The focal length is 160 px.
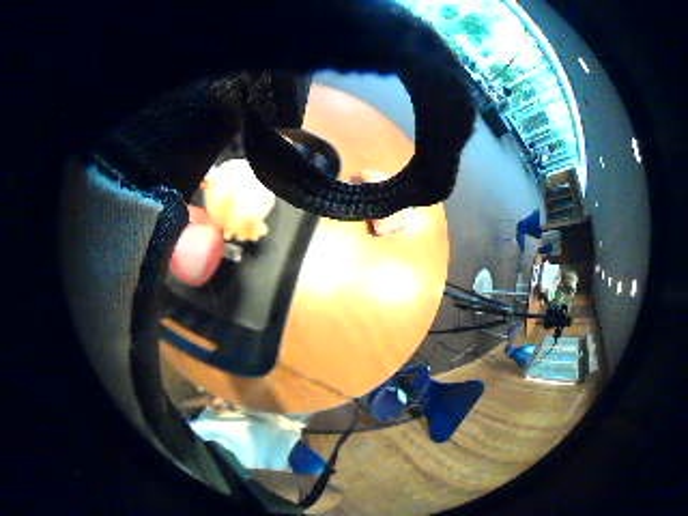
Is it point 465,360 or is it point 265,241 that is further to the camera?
point 465,360

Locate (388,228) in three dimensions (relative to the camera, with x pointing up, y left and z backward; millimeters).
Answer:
(43, -86, -351)

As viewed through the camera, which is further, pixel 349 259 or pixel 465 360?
pixel 465 360

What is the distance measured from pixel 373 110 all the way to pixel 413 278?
0.51 metres

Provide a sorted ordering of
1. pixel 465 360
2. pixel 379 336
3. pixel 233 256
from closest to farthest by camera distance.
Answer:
pixel 233 256, pixel 379 336, pixel 465 360

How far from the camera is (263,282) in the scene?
291 mm

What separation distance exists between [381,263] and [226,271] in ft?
1.11

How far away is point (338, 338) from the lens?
0.34 meters

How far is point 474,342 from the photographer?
1.62 metres

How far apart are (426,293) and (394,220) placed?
0.790ft

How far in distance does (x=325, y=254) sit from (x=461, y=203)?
6.239 feet

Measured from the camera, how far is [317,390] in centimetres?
31.4

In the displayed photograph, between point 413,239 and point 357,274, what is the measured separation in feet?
0.60

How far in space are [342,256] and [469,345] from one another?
2396mm

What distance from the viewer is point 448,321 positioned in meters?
1.50

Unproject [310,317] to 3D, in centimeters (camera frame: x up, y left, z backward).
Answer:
(-14.7, 8.2, -32.5)

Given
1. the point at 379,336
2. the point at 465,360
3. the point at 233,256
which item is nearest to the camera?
the point at 233,256

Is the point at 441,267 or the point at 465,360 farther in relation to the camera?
the point at 465,360

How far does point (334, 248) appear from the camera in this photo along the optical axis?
35.0cm

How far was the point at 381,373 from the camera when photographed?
0.37 metres

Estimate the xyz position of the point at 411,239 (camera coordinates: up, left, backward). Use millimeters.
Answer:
(23, -167, -417)

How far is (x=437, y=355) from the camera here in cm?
149.0

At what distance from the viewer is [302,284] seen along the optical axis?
0.32m
